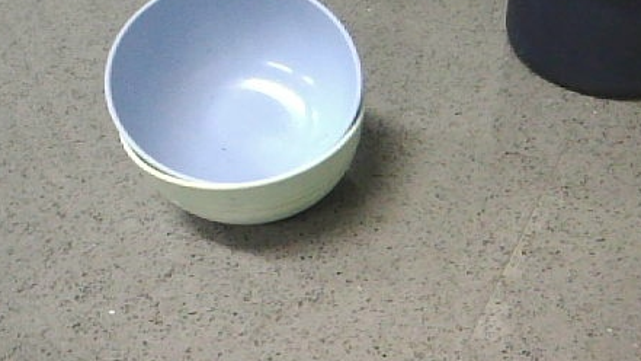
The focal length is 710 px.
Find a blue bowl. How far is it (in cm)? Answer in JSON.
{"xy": [234, 74], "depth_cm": 42.9}
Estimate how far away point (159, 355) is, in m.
0.35
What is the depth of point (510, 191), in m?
0.42
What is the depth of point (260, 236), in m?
0.41
